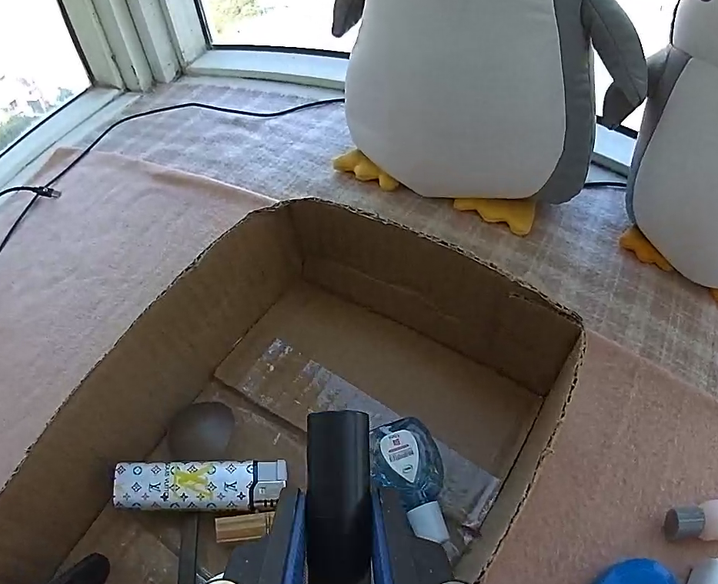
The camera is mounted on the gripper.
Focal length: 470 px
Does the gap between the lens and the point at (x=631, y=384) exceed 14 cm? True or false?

True

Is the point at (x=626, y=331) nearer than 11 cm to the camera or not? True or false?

False

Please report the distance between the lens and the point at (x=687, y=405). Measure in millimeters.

About 214 mm

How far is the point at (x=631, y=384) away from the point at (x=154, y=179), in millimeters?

About 391 mm

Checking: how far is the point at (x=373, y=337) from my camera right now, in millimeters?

About 250 mm

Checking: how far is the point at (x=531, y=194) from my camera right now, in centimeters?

About 30 cm

